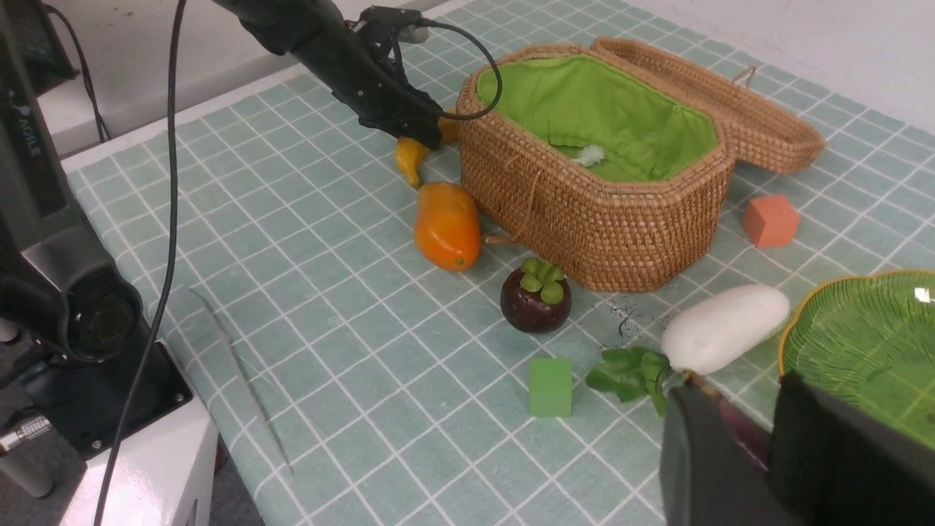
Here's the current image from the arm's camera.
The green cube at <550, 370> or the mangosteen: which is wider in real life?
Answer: The mangosteen.
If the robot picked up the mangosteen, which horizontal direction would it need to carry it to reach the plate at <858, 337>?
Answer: Right.
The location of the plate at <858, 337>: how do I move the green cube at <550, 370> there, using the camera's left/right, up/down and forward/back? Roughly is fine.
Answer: Right: 272 millimeters, up: 23 millimeters and forward: 41 millimeters.
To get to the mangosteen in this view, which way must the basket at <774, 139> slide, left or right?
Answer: Left.
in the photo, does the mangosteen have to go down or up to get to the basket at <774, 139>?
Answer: Up.
